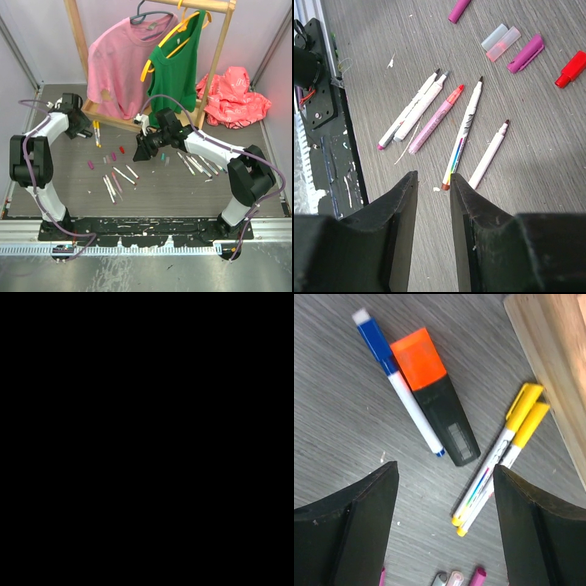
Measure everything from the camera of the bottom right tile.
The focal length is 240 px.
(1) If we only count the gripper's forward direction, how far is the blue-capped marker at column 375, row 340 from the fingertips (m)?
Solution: That'd be 0.06 meters.
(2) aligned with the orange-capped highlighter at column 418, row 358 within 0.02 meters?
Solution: no
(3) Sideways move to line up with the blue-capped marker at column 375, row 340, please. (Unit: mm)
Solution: Something like 43 millimeters to the left.
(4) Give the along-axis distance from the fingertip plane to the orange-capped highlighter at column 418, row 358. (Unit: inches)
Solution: Something like 2 inches.
